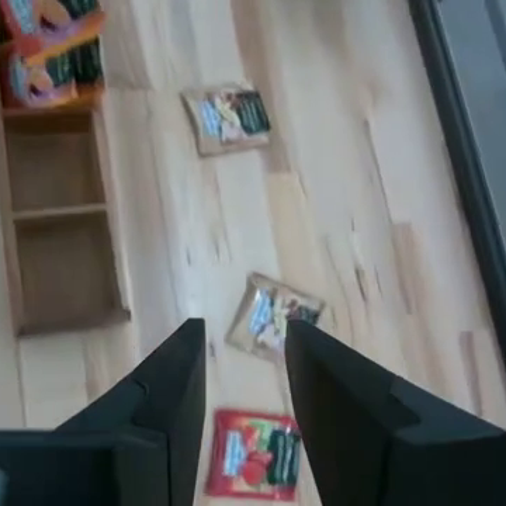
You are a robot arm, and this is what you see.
forward reach from the fingertips to the pale sachet at (274, 315): 9.9 inches
